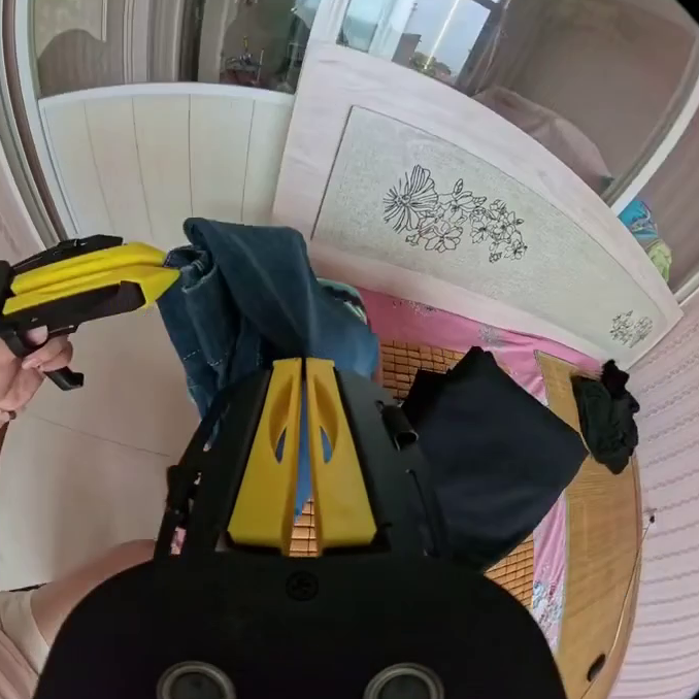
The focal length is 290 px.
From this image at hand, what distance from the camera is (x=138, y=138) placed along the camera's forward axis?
1.662ft

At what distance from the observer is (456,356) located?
830 mm

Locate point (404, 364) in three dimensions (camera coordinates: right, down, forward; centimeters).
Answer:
(14.7, 3.9, 76.5)

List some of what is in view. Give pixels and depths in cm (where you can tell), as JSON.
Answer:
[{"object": "woven mat", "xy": [601, 513]}, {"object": "flowered headboard", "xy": [466, 217], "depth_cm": 66.4}, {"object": "jeans", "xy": [257, 287]}, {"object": "dark garment", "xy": [488, 452], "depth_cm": 43.2}]

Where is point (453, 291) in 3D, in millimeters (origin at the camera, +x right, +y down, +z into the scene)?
(316, -175, 849)

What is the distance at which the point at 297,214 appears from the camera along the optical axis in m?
0.67

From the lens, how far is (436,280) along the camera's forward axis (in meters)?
0.82

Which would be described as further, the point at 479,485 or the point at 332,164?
the point at 332,164

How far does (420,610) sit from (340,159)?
2.297 ft

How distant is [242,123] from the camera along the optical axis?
0.53m

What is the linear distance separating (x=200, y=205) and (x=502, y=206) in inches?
32.13

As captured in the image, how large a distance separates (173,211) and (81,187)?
346 millimetres

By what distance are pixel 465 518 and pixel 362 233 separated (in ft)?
2.16

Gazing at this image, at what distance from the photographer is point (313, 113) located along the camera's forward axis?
1.583ft

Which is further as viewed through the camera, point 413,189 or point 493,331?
point 493,331

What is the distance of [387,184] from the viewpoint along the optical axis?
0.61 m

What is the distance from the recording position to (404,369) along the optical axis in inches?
29.77

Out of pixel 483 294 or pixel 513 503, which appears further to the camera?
pixel 483 294
